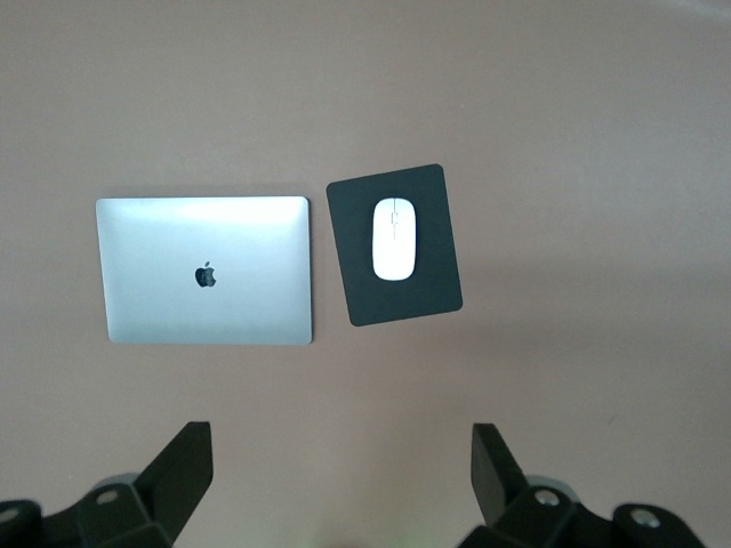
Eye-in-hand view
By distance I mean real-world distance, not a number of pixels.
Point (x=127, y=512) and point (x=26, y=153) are 27.7 inches apart.
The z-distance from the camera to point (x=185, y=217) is 24.1 inches.
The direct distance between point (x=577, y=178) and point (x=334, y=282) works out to 14.3 inches.
